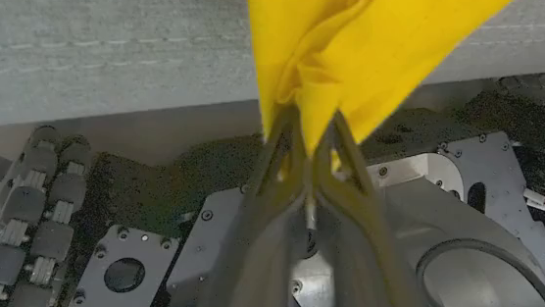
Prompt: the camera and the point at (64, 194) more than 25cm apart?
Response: yes

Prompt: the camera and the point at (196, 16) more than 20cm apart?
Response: no

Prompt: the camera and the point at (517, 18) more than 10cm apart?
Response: yes

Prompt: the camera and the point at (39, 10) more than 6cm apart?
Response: yes

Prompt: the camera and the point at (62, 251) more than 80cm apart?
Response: no

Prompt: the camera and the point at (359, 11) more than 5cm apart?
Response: yes

